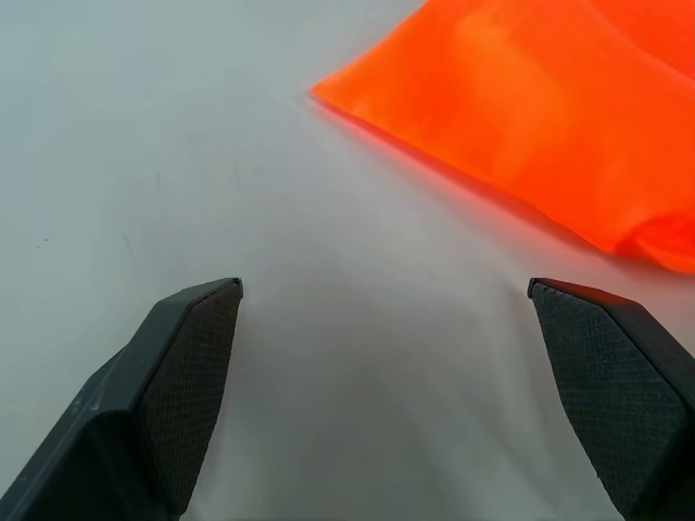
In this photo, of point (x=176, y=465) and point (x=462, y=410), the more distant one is point (x=462, y=410).
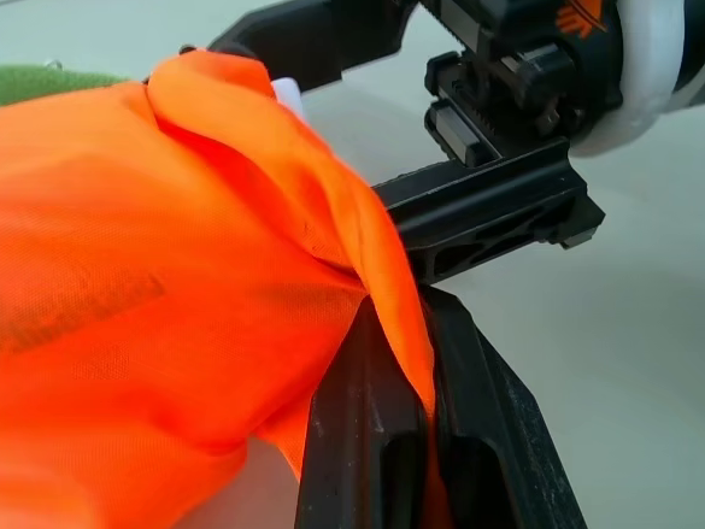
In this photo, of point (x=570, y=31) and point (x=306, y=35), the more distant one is point (x=306, y=35).
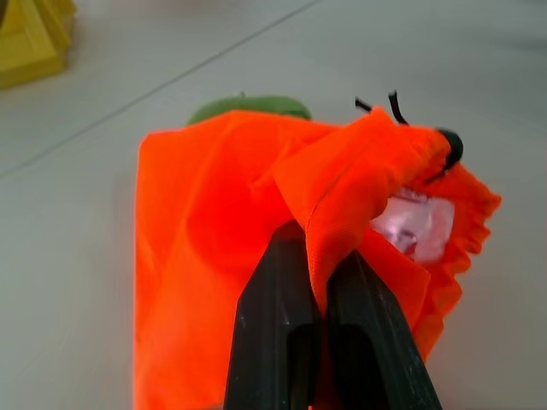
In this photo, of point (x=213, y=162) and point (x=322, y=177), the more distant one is point (x=213, y=162).
